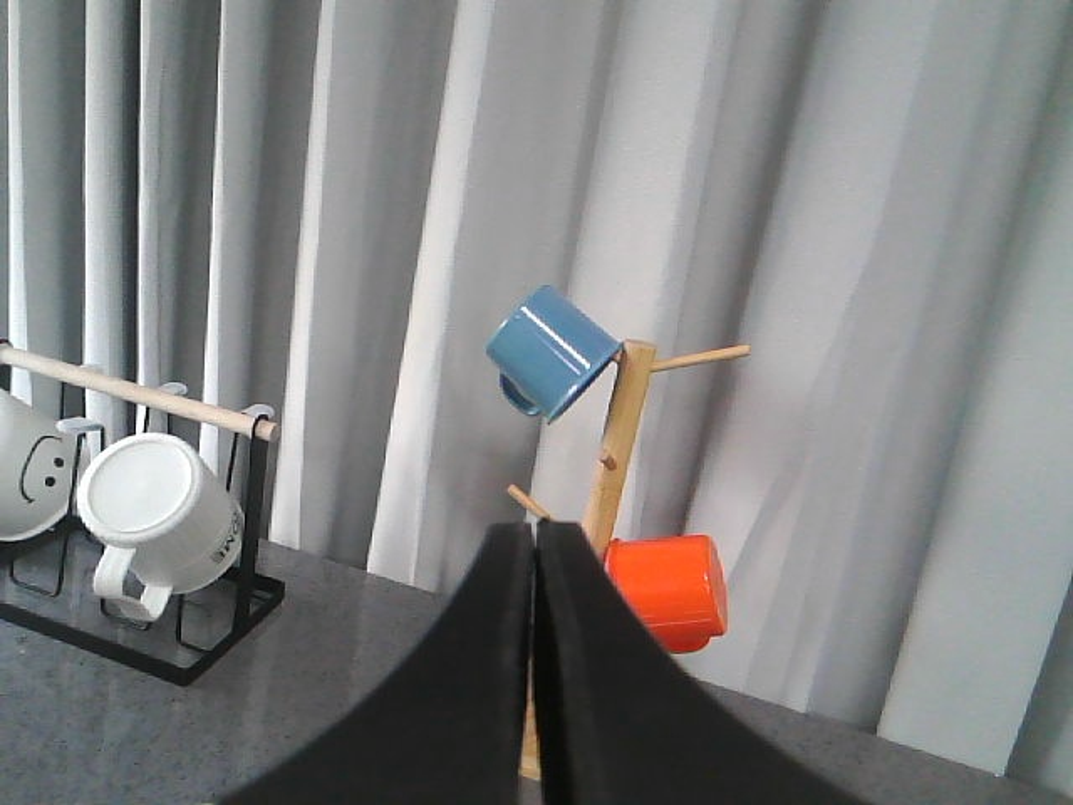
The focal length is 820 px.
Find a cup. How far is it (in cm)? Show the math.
Position in the image: (549, 351)
Edge pixels: (503, 320), (585, 388)
Apparent size = sqrt((585 - 503)^2 + (388 - 320)^2) = 107 px
Real size: about 7.1 cm
Distance = focal length * real size / apparent size = 820 * 7.1 / 107 = 54.4 cm
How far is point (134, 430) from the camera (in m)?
0.768
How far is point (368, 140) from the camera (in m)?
0.683
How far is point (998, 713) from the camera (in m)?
0.623
